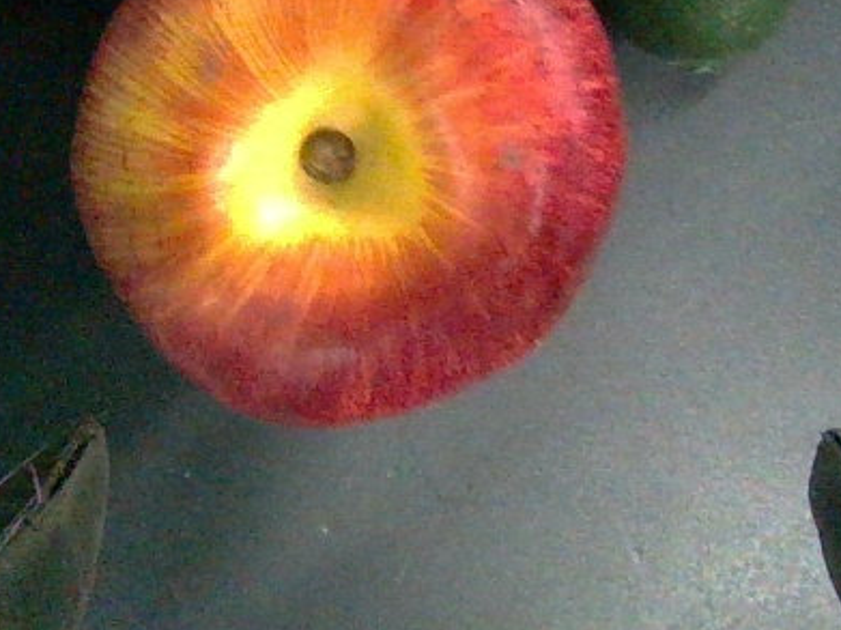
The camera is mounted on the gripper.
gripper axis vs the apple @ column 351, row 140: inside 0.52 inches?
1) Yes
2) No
2) No

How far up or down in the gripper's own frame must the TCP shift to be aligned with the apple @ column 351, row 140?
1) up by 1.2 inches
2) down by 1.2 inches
1) up by 1.2 inches

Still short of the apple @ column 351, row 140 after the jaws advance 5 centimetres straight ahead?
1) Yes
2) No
2) No

